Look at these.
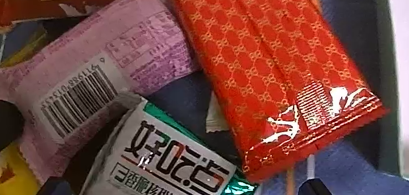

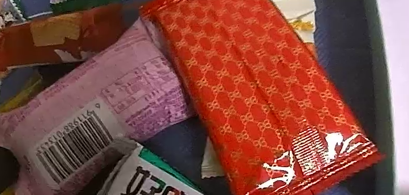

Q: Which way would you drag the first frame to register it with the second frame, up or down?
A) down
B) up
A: A) down
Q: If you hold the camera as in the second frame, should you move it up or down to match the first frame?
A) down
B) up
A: A) down
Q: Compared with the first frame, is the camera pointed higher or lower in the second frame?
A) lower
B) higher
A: B) higher
